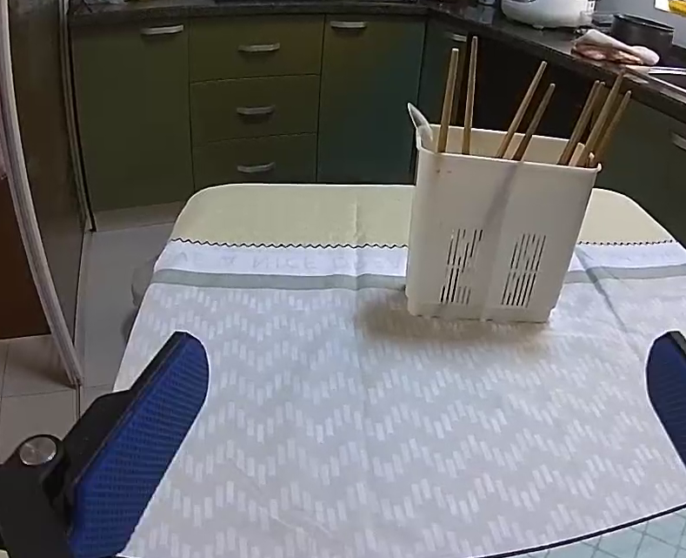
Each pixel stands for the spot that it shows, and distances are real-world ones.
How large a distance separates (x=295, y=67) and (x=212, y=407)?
1.59 meters

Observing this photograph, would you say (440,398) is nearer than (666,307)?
Yes

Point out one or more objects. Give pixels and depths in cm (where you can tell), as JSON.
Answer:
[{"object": "patterned cloth", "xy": [395, 446], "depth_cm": 36.0}, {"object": "spoon", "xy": [421, 124]}, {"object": "white slotted utensil holder", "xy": [501, 233], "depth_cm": 41.2}]

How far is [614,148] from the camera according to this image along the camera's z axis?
1123 mm

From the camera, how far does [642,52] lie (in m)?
1.13

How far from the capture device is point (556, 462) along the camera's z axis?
1.124 ft

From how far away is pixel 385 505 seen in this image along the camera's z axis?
12.65 inches

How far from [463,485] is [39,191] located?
122.7 centimetres

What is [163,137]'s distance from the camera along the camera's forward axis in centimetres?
174.3

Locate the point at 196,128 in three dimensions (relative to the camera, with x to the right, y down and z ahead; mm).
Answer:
(-520, -503, 1767)

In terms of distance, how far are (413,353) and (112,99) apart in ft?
5.13

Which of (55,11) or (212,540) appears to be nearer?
(212,540)

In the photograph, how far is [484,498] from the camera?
12.73 inches

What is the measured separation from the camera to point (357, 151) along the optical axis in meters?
2.04

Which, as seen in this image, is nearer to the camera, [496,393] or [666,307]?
[496,393]

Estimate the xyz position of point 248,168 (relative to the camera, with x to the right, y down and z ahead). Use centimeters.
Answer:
(-35.5, -39.7, 192.9)

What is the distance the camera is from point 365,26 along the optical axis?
1737 millimetres

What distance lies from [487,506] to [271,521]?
135mm
